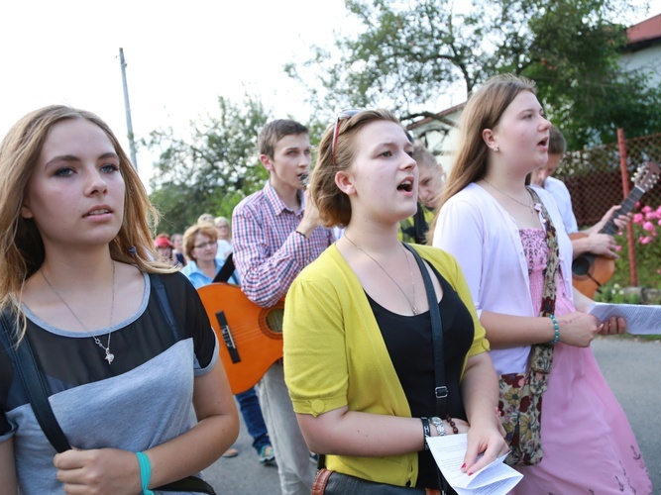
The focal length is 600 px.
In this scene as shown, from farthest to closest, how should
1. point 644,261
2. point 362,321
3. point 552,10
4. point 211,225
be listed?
1. point 552,10
2. point 644,261
3. point 211,225
4. point 362,321

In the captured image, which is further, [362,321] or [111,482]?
[362,321]

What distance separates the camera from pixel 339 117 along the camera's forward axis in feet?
7.13

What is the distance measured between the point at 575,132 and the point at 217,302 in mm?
15625

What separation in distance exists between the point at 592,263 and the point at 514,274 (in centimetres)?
146

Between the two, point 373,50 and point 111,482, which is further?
point 373,50

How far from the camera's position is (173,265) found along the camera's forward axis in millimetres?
1991

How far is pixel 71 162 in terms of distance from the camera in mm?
1638

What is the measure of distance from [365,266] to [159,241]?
8.82m

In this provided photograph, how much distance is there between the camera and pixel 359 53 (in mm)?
16311

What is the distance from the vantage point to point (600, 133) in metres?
16.7

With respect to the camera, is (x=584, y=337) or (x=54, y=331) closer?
(x=54, y=331)

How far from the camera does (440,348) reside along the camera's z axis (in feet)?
6.03

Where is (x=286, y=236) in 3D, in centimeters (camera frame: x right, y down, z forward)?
(-25, -7, 351)

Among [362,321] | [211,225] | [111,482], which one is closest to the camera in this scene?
[111,482]

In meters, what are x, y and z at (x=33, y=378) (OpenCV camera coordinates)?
(-0.73, 0.32, 1.48)

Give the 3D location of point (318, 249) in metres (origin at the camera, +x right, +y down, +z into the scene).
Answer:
(-0.06, 0.01, 3.25)

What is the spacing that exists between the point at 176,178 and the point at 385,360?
29.7 metres

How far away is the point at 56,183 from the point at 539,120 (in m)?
1.91

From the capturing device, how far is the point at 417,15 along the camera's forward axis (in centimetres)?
1607

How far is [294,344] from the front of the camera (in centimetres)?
182

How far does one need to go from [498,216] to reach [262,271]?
1.35m

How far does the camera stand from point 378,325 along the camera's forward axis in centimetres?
182
